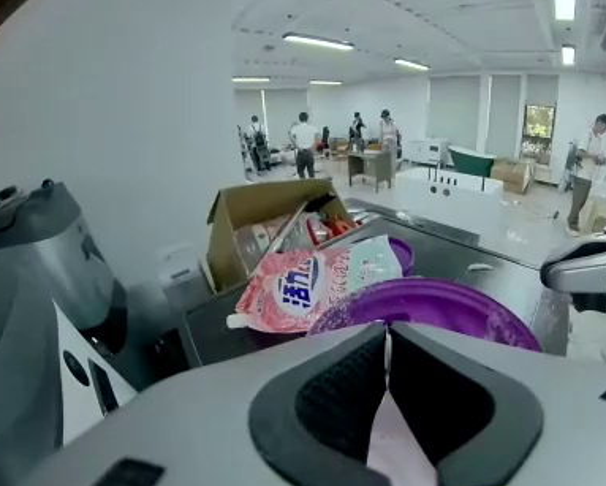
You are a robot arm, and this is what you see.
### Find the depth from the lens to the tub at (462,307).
17.3 cm

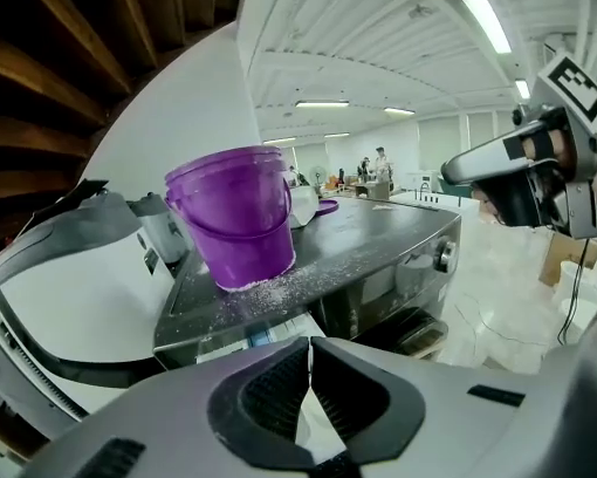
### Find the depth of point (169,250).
88.5 cm

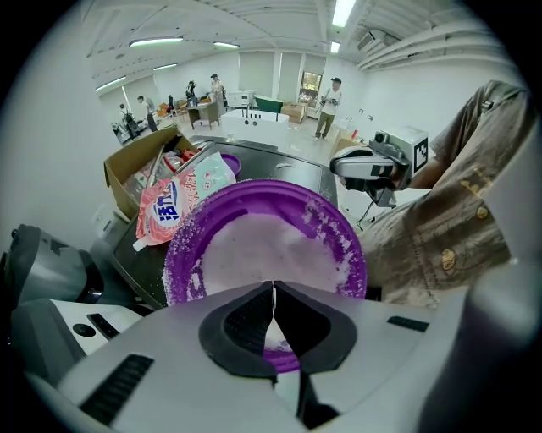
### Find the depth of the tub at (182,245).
9.9 cm

